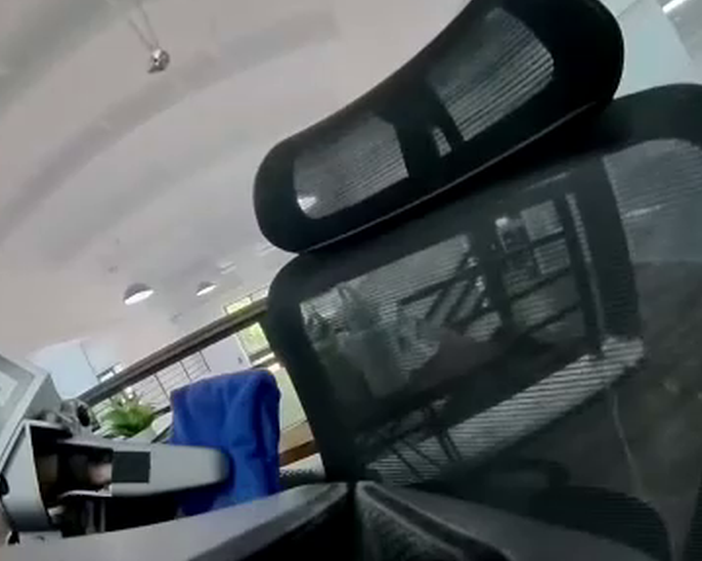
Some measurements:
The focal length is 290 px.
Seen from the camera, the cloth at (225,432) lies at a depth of 17 cm.
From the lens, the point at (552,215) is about 20 cm away.
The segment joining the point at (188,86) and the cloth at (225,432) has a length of 403 cm.
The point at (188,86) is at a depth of 296 cm.
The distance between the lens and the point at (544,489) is 19 cm.
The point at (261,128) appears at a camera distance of 418 cm.
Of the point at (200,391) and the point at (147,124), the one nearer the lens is the point at (200,391).
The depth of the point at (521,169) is 21 cm.
